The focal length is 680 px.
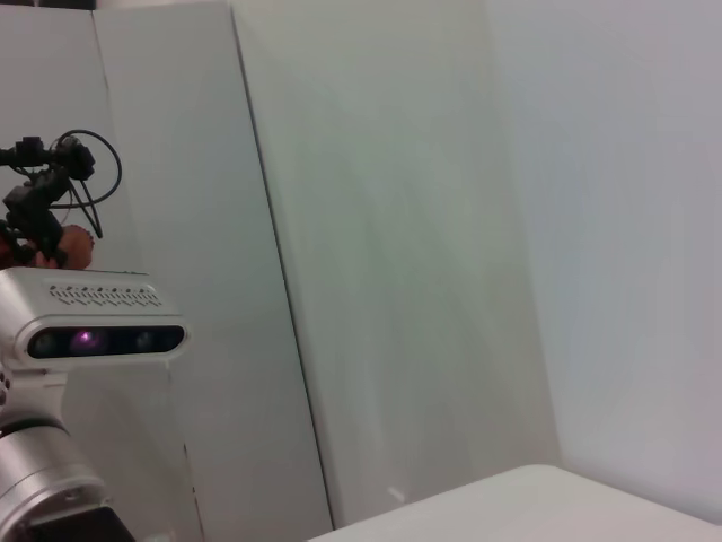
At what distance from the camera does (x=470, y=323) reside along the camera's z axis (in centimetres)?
127.8

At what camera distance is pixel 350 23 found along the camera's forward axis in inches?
58.24

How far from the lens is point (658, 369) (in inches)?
24.07

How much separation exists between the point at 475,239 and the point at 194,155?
1.203 meters

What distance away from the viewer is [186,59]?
2.099 meters

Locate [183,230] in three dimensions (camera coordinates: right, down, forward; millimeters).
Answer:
(-573, -130, 2118)

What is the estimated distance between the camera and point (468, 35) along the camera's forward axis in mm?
1123

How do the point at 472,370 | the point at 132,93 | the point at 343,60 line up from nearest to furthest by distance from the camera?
the point at 472,370
the point at 343,60
the point at 132,93

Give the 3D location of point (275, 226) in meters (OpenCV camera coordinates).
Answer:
(-0.300, -0.150, 2.205)

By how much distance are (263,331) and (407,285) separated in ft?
2.872

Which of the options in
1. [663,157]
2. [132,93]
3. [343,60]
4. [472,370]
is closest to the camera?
[663,157]

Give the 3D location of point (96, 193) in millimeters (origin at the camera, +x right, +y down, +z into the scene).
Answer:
(-792, -231, 2004)

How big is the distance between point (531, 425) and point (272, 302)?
122.3 centimetres

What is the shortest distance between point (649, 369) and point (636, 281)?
3.21 inches

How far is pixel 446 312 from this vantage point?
135.3 cm

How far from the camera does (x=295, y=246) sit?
2.077 m

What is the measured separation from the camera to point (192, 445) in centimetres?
215.3

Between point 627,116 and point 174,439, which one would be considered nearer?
point 627,116

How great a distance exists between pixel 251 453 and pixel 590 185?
5.950ft

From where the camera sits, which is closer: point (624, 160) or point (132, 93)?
point (624, 160)

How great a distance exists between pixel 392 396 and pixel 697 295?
1.161 metres

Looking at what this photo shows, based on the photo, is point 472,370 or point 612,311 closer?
point 612,311

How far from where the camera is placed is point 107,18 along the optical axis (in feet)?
6.589
